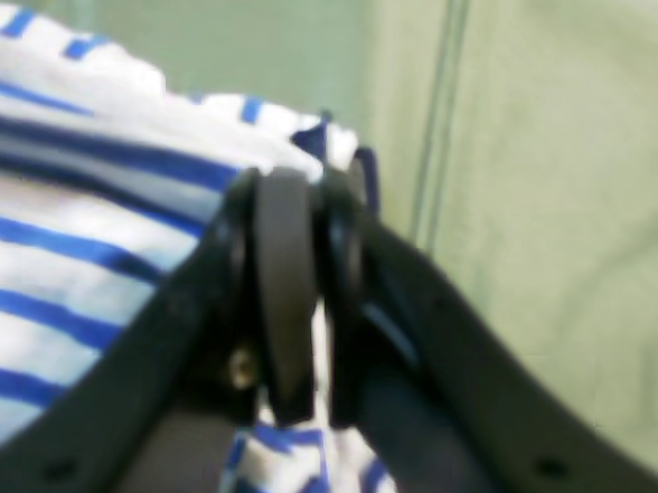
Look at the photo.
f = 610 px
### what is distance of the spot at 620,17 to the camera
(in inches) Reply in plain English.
The picture puts the spot at 620,17 at a depth of 8.3 inches.

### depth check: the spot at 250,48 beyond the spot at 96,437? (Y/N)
Y.

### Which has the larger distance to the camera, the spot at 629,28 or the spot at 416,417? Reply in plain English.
Measured from the camera, the farther of the spot at 629,28 and the spot at 416,417 is the spot at 629,28.

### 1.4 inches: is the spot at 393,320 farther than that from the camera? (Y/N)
Y.

